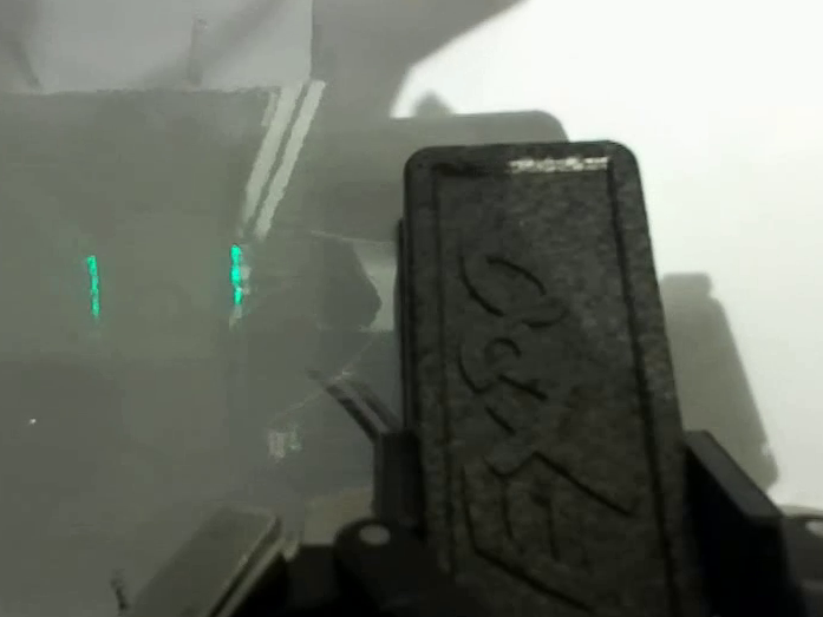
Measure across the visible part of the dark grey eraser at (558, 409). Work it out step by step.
Actual span ≈ 5.1 cm
Opposite edges: (412, 432), (674, 391)
Apparent span = √((674 − 412)² + (432 − 391)²) = 265 px
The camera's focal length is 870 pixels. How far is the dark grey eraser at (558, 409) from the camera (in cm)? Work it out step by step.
Distance from the camera = focal length × actual span / apparent span = 870 × 5.1 / 265 = 16.7 cm
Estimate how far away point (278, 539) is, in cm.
11.9
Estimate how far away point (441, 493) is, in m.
0.155
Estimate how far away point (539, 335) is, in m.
0.169
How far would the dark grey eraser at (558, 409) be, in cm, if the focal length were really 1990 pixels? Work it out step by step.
Distance from the camera = focal length × actual span / apparent span = 1990 × 5.1 / 265 = 38.3 cm
